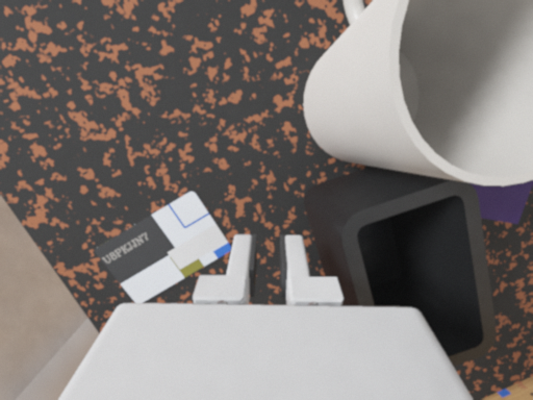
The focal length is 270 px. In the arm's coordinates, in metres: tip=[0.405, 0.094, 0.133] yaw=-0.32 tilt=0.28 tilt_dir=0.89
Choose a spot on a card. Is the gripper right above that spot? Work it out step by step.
Card: at (163, 248)
Where the gripper would land: (261, 221)
Offset right in the picture ≈ -0.073 m
Offset up in the picture ≈ -0.020 m
Picture right, in the arm's axes = (cos(yaw), sin(yaw)) = (cos(-0.32), sin(-0.32)) = (0.949, -0.315)
Picture up, in the arm's axes = (-sin(yaw), cos(yaw)) = (0.315, 0.949)
Move = offset right × picture right + offset up × picture up = -0.073 × (0.949, -0.315) + (-0.020) × (0.315, 0.949) = (-0.076, 0.004) m
New position = tip + move = (0.405, 0.094) + (-0.076, 0.004) = (0.329, 0.098) m
Length of the move = √((-0.076)² + 0.004²) = 0.076 m
Lined up (within 0.02 m)? 0.076 ≥ 0.02, so no
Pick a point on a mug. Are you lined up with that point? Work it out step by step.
Mug: at (441, 85)
Where the gripper would land: (261, 221)
Offset right in the picture ≈ 0.111 m
Offset up in the picture ≈ 0.094 m
Picture right, in the arm's axes = (cos(yaw), sin(yaw)) = (cos(-0.32), sin(-0.32)) = (0.949, -0.315)
Picture up, in the arm's axes = (-sin(yaw), cos(yaw)) = (0.315, 0.949)
Move = offset right × picture right + offset up × picture up = 0.111 × (0.949, -0.315) + 0.094 × (0.315, 0.949) = (0.135, 0.054) m
New position = tip + move = (0.405, 0.094) + (0.135, 0.054) = (0.540, 0.148) m
Length of the move = √(0.135² + 0.054²) = 0.145 m
Lined up (within 0.02 m)? 0.145 ≥ 0.02, so no
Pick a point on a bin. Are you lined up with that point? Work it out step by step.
Bin: at (408, 251)
Where the gripper would land: (261, 221)
Offset right in the picture ≈ 0.107 m
Offset up in the picture ≈ -0.019 m
Picture right, in the arm's axes = (cos(yaw), sin(yaw)) = (cos(-0.32), sin(-0.32)) = (0.949, -0.315)
Picture up, in the arm's axes = (-sin(yaw), cos(yaw)) = (0.315, 0.949)
Move = offset right × picture right + offset up × picture up = 0.107 × (0.949, -0.315) + (-0.019) × (0.315, 0.949) = (0.096, -0.052) m
New position = tip + move = (0.405, 0.094) + (0.096, -0.052) = (0.501, 0.042) m
Length of the move = √(0.096² + (-0.052)²) = 0.109 m
Lined up (within 0.02 m)? 0.109 ≥ 0.02, so no
